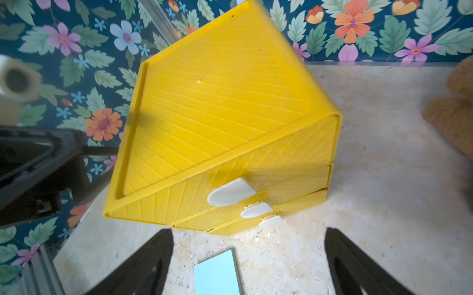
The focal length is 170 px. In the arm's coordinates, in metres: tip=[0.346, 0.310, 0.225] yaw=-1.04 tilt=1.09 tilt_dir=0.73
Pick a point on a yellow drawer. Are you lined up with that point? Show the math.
Yellow drawer: pixel (316, 198)
Going straight down, the gripper lands at: (292, 253)
Error right in the picture ≈ 0.049 m
Error up in the picture ≈ 0.062 m
Picture right, in the arm's axes = (cos(yaw), sin(yaw)) = (cos(-1.04), sin(-1.04)) = (0.506, -0.862)
Picture up, in the arm's axes = (-sin(yaw), cos(yaw)) = (0.862, 0.506)
Move = error right * picture right + error up * picture up = 0.049 * (0.506, -0.862) + 0.062 * (0.862, 0.506) = (0.078, -0.011) m
New position = tip + move = (0.346, 0.310) + (0.078, -0.011) = (0.424, 0.299) m
Distance to move = sqrt(0.078^2 + (-0.011)^2) = 0.079 m
Lined up (within 0.02 m)? 0.079 >= 0.02, so no
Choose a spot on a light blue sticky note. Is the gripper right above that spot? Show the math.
Light blue sticky note: pixel (215, 272)
Going straight down, the gripper lands at: (292, 253)
Error right in the picture ≈ -0.128 m
Error up in the picture ≈ -0.027 m
Picture right, in the arm's axes = (cos(yaw), sin(yaw)) = (cos(-1.04), sin(-1.04)) = (0.506, -0.862)
Picture up, in the arm's axes = (-sin(yaw), cos(yaw)) = (0.862, 0.506)
Move = error right * picture right + error up * picture up = -0.128 * (0.506, -0.862) + (-0.027) * (0.862, 0.506) = (-0.088, 0.097) m
New position = tip + move = (0.346, 0.310) + (-0.088, 0.097) = (0.258, 0.407) m
Distance to move = sqrt((-0.088)^2 + 0.097^2) = 0.131 m
Lined up (within 0.02 m)? 0.131 >= 0.02, so no
